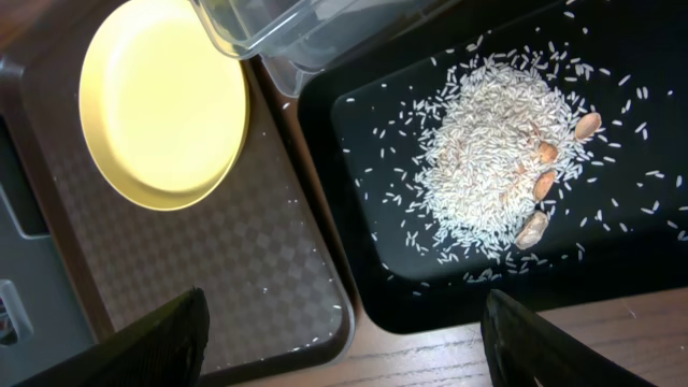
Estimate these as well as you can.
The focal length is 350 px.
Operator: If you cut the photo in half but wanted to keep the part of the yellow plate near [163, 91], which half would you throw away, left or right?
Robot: Right.
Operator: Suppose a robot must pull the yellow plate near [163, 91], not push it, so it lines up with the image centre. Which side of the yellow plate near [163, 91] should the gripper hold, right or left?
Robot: Right.
